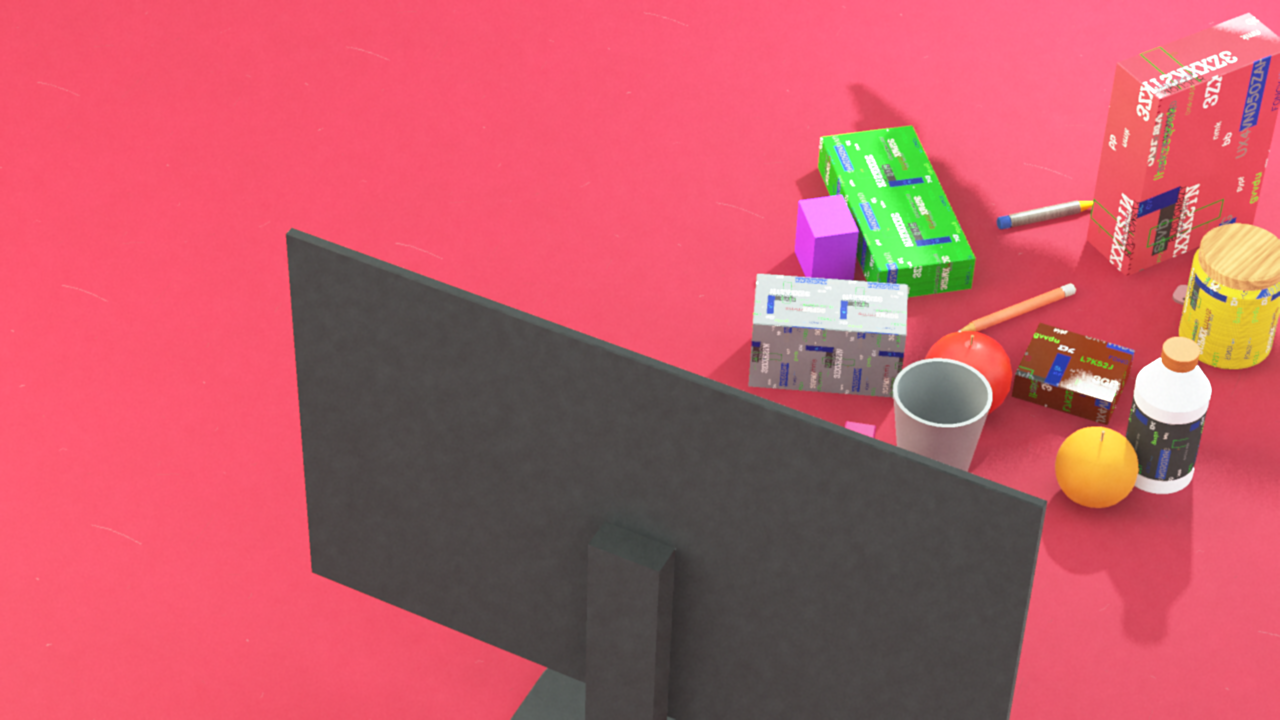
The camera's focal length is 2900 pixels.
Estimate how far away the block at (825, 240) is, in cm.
261.4
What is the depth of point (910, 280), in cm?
260.9
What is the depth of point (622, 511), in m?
2.011
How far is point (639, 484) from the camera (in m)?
1.985
